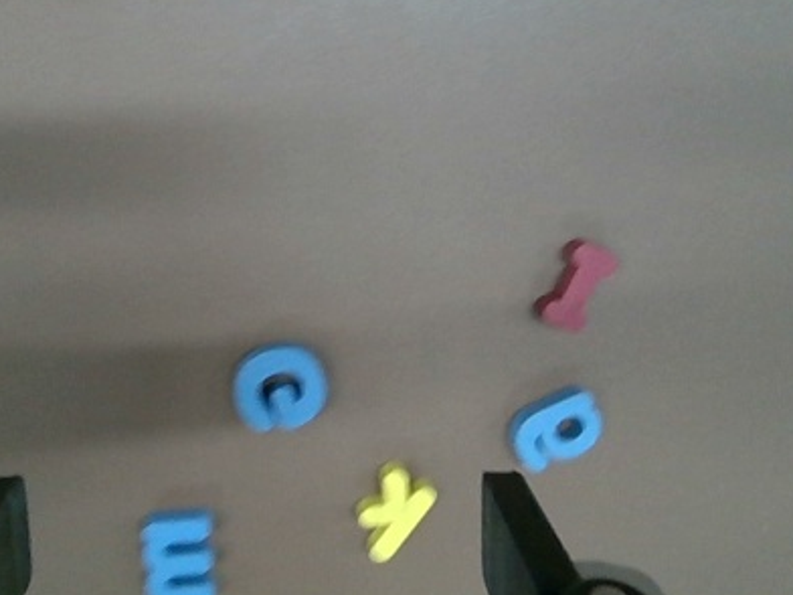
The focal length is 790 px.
Q: How far away is the dark red squiggle near column 575, row 284 from the hand's fingertips?
A: Roughly 0.160 m
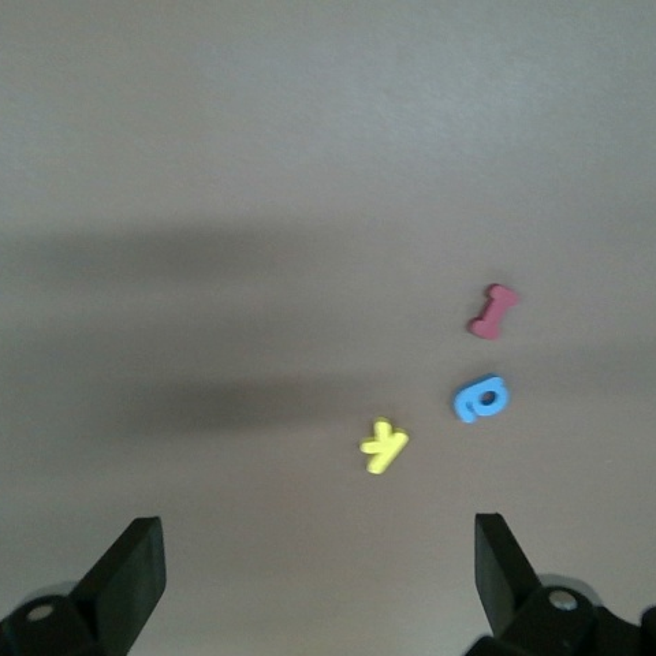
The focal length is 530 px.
Q: How far away is the dark red letter near column 494, row 310 from the hand's fingertips?
A: Roughly 0.189 m
